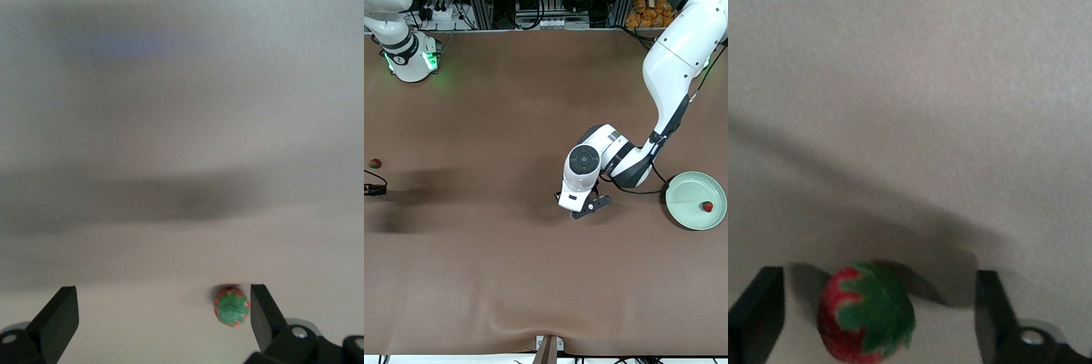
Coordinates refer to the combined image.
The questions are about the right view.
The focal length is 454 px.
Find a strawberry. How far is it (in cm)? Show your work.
Location: (867, 315)
Opposite edges: (841, 270), (885, 358)
Apparent span = sqrt((885 - 841)^2 + (358 - 270)^2) = 98 px
True span ≈ 3.0 cm
Distance = focal length * true span / apparent span = 454 * 3.0 / 98 = 13.9 cm
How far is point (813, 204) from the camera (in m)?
0.15
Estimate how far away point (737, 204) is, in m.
0.15
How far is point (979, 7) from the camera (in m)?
0.14
